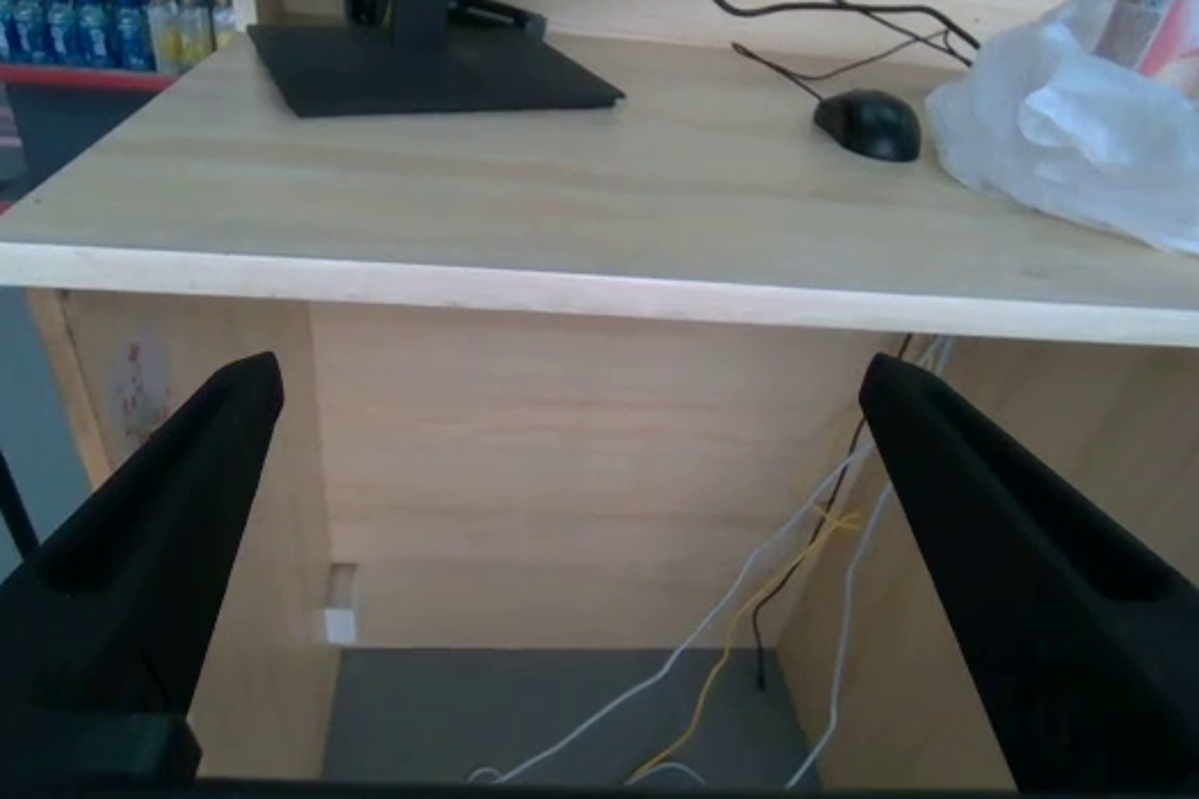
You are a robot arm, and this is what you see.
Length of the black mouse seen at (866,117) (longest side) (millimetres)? My estimate is 71 millimetres.
